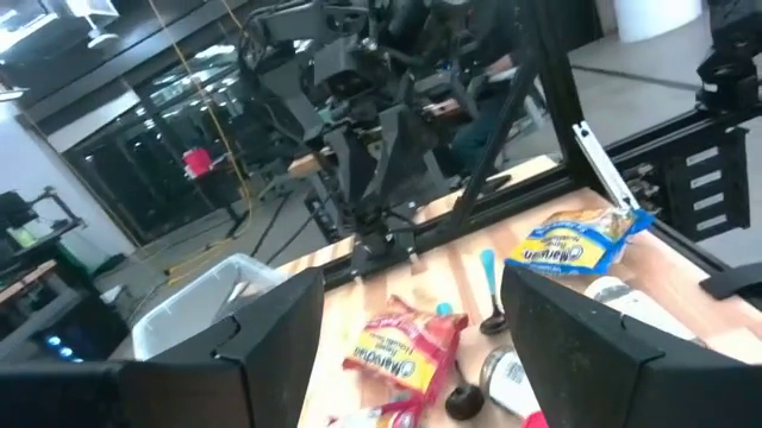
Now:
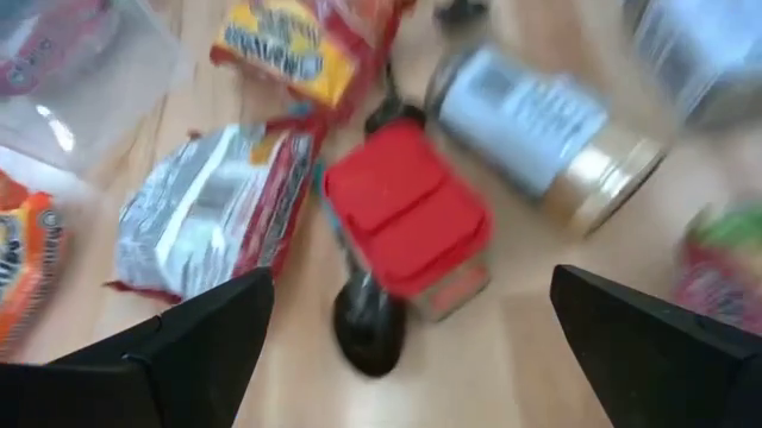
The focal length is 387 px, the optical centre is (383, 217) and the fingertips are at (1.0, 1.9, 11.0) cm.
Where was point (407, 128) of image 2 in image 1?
[473, 403]
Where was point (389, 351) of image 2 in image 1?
out of view
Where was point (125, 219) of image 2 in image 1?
out of view
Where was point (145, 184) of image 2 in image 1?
out of view
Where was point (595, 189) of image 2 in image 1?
out of view
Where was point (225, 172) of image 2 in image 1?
out of view
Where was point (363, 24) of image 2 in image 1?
[438, 340]
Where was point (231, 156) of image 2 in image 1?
out of view
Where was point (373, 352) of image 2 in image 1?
out of view
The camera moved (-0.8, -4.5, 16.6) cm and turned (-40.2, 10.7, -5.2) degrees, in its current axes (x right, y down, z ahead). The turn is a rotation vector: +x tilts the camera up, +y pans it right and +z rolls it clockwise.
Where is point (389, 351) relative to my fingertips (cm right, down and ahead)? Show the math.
In image 1: out of view, so can't triangulate
Depth ≈ 19.0 cm
Right of the camera = (x - centre x) × depth / focal length = (389 - 383) × 19.0 / 387 = 0.3 cm
Down from the camera = (y - centre y) × depth / focal length = (351 - 217) × 19.0 / 387 = 6.6 cm
Offset = (right, down, depth) - fingertips = (0.3, 6.6, 19.0) - (1.0, 1.9, 11.0) = (-0.7, 4.7, 8.0) cm
Between the fingers? no
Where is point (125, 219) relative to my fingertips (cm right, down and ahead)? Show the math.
In image 1: out of view, so can't triangulate
Depth ≈ 23.6 cm
Right of the camera ≈ -15.9 cm
Down from the camera ≈ 0.1 cm
Offset = (right, down, depth) - fingertips = (-15.9, 0.1, 23.6) - (1.0, 1.9, 11.0) = (-16.9, -1.8, 12.6) cm
Between the fingers? no
